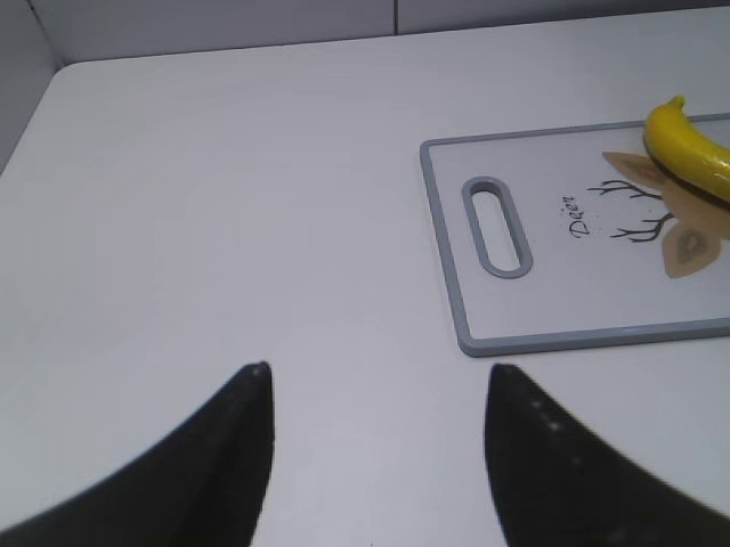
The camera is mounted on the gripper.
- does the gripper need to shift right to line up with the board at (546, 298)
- yep
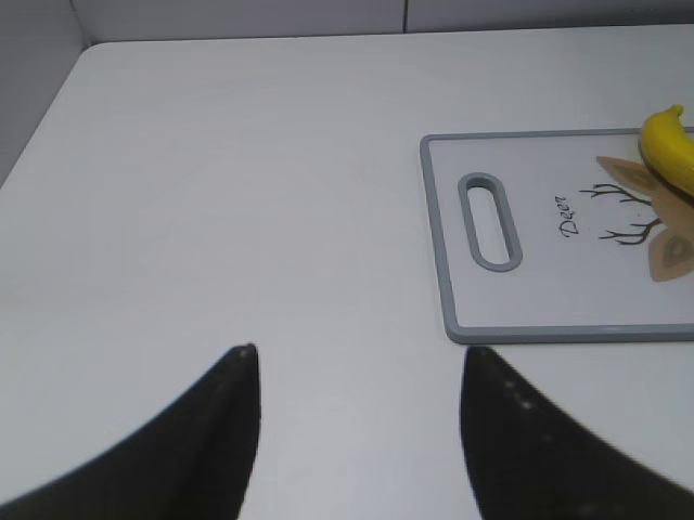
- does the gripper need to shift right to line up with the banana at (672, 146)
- yep
